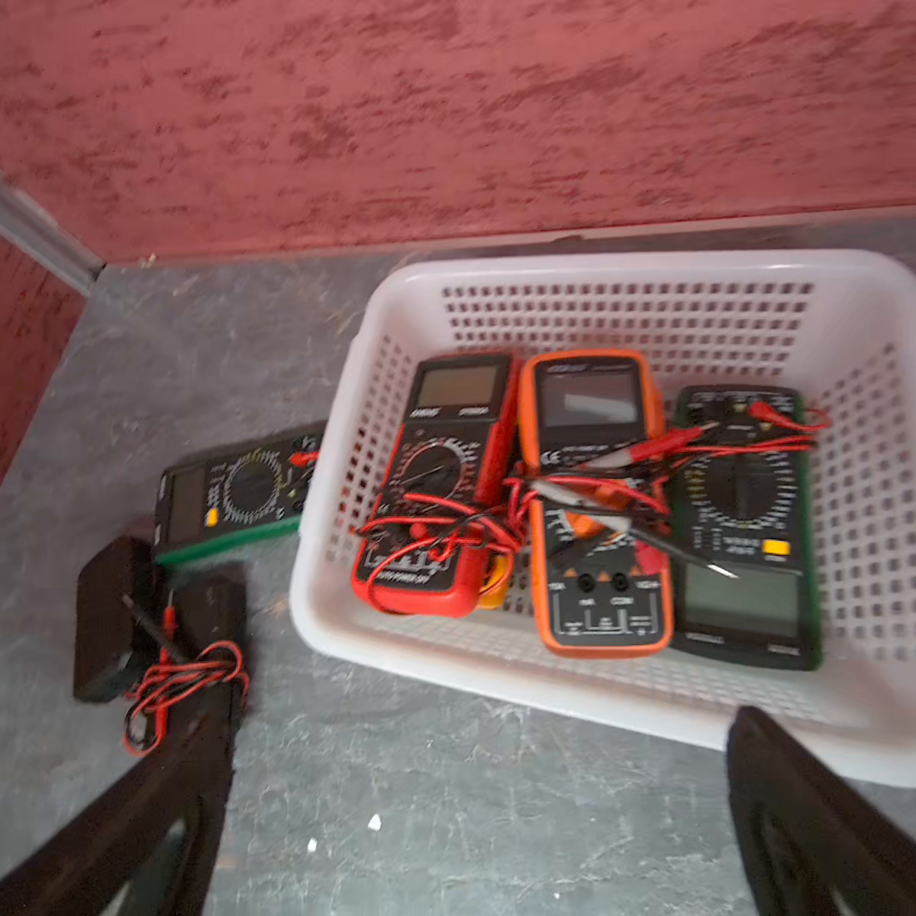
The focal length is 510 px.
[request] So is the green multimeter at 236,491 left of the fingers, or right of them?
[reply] Left
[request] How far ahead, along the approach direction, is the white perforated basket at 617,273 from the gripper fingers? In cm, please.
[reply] Roughly 30.1 centimeters
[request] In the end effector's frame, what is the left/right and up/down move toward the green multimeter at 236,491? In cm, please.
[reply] Left 20.9 centimeters; down 14.7 centimeters
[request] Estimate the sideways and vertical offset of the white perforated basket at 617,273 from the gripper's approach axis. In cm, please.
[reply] Right 9.8 centimeters; up 3.1 centimeters
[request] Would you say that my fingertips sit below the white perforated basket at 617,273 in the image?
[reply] Yes
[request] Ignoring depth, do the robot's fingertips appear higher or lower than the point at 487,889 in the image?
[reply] Higher
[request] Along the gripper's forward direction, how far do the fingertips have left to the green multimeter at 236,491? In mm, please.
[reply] Roughly 328 millimeters
